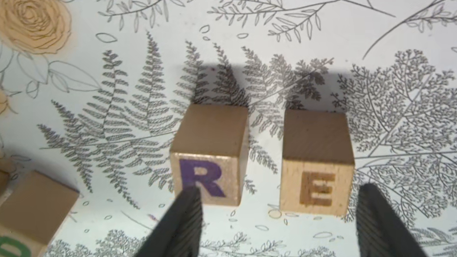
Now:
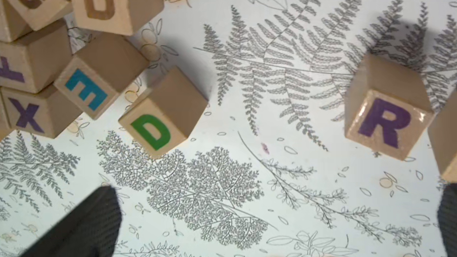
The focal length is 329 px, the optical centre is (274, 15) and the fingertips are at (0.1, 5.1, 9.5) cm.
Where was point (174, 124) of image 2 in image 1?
[27, 236]
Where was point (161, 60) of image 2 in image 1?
[18, 169]
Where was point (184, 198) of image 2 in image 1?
out of view
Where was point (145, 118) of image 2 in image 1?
out of view
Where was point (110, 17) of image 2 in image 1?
out of view
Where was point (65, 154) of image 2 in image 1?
out of view
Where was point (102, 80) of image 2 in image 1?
out of view
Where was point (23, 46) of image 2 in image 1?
out of view
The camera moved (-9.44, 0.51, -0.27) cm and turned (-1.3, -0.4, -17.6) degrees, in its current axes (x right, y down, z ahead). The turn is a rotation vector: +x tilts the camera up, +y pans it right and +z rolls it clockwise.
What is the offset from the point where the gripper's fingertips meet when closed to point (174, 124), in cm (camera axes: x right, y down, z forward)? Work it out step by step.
In image 1: (27, 236)
Lens distortion: small
Without the rotation = (27, 236) rotated by (1.3, 0.4, 17.6) degrees = (-20, 142)
Shift in x = -20 - 174 = -194 px
Pixels from centre = -20 - 274 = -294 px
Depth = (focal length * move right - pixels from centre * move ahead) / shift = (329 * (-9.44) - (-294) * (-0.27)) / (-194) = (-3105.76 - 79.38) / (-194) = -3185.14 / (-194) = 16.4 cm
Right of the camera ~ -5.0 cm
Down from the camera ~ 5.1 cm
From the fingertips = (right, down, depth) - fingertips = (-5.0, 5.1, 16.4) - (0.1, 5.1, 9.5) = (-5.1, 0.0, 6.9) cm
Between the fingers? no
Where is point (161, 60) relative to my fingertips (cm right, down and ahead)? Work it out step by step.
In image 1: (18, 169)
Lens distortion: small
Without the rotation = (18, 169) rotated by (1.3, 0.4, 17.6) degrees = (-9, 77)
Shift in x = -9 - 161 = -170 px
Pixels from centre = -9 - 274 = -283 px
Depth = (focal length * move right - pixels from centre * move ahead) / shift = (329 * (-9.44) - (-283) * (-0.27)) / (-170) = (-3105.76 - 76.41) / (-170) = -3182.17 / (-170) = 18.7 cm
Right of the camera ~ -6.5 cm
Down from the camera ~ 2.4 cm
From the fingertips = (right, down, depth) - fingertips = (-6.5, 2.4, 18.7) - (0.1, 5.1, 9.5) = (-6.6, -2.7, 9.2) cm
Between the fingers? no
